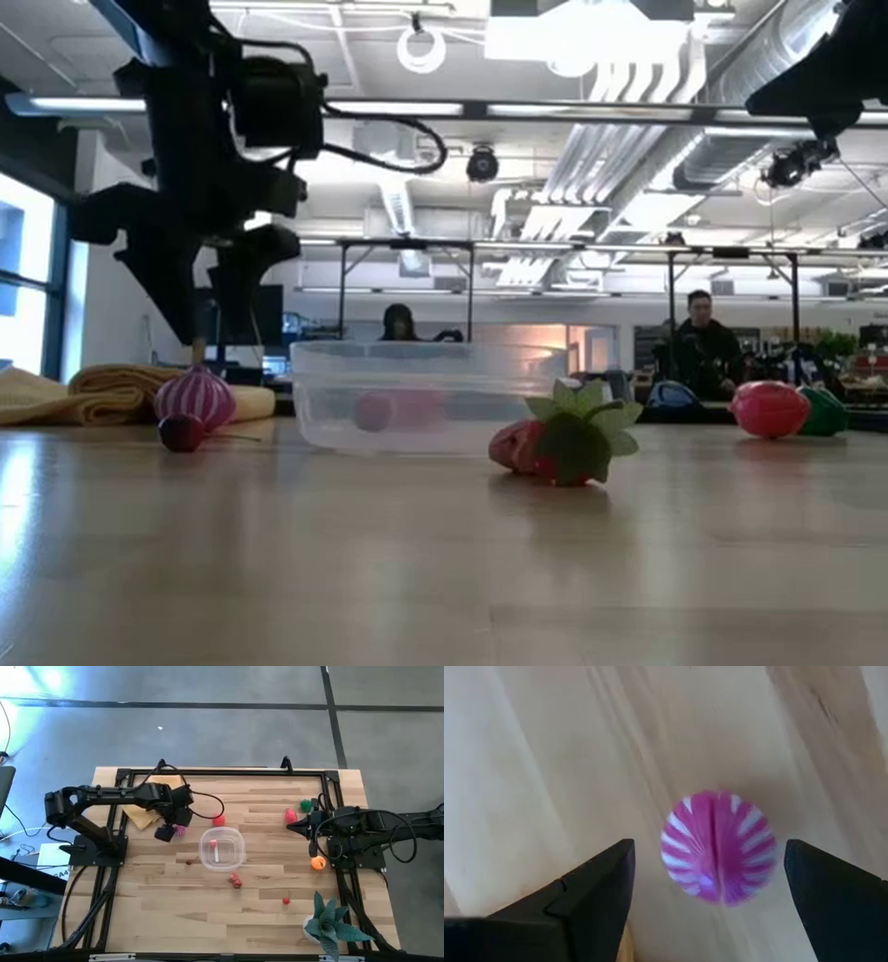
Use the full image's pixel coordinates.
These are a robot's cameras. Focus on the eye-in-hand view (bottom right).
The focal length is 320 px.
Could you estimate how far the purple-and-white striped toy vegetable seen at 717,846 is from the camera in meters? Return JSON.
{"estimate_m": 0.12}
